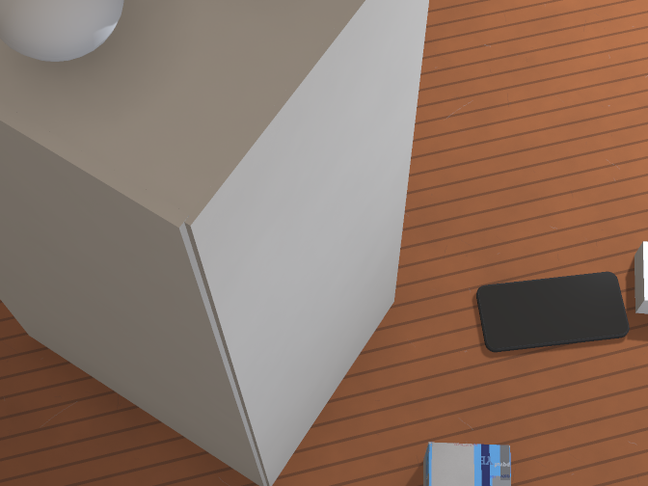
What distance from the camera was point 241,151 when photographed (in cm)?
50.2

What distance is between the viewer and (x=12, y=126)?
0.509 m

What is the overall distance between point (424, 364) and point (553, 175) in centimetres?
25.8

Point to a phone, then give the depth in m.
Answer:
(552,311), 1.071 m

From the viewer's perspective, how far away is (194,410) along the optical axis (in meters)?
0.873

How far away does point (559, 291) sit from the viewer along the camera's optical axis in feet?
3.542

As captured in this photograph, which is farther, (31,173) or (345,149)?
(345,149)

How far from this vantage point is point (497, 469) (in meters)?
0.945

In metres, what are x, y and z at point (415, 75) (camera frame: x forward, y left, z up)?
(0.699, -0.060, 0.110)

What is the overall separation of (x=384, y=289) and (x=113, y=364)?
0.848 ft

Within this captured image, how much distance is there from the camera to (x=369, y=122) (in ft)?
2.170

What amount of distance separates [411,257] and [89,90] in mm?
630

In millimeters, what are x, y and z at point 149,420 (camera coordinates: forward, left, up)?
(1040, 169, -173)

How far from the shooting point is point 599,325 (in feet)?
3.490

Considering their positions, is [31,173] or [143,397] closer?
[31,173]

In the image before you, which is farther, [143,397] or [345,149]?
[143,397]

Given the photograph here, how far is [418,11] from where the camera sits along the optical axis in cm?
62.9

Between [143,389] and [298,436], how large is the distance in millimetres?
158
